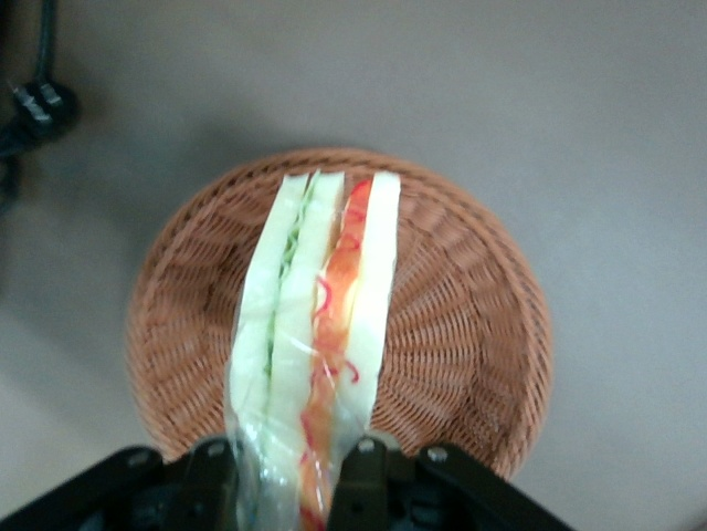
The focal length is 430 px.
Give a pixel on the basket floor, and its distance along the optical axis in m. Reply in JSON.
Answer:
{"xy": [464, 331], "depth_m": 0.325}

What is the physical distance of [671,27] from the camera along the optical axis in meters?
0.28

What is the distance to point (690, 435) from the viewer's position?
344 millimetres

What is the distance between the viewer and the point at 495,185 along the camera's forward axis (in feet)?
1.03

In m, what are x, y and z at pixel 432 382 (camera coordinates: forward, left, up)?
(0.335, -0.059, -0.087)

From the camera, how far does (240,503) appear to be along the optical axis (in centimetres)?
12.1

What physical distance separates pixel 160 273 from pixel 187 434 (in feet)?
0.43

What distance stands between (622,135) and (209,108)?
298 mm

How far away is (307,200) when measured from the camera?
17.1 centimetres

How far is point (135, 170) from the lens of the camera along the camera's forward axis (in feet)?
1.09

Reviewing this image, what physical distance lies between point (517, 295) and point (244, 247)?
7.80 inches

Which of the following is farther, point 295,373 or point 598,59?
point 598,59

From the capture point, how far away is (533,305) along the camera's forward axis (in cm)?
27.5

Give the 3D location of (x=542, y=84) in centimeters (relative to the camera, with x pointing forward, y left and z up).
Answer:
(29.6, -12.9, 12.9)

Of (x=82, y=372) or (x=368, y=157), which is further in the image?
(x=82, y=372)

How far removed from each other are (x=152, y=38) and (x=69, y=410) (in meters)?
0.32

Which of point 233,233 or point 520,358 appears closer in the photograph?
point 520,358

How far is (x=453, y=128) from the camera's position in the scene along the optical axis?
0.31 meters
